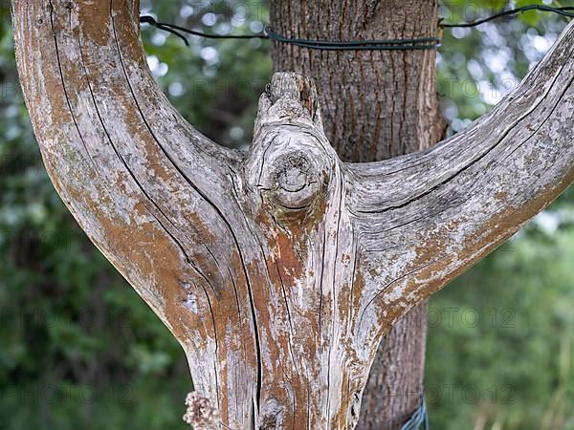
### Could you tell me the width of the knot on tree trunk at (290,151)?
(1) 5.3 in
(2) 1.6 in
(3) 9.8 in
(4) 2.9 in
(4) 2.9 in

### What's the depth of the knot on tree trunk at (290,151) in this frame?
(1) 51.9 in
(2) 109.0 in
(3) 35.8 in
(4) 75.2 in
(3) 35.8 in

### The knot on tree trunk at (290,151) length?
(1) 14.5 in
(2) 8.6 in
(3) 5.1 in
(3) 5.1 in

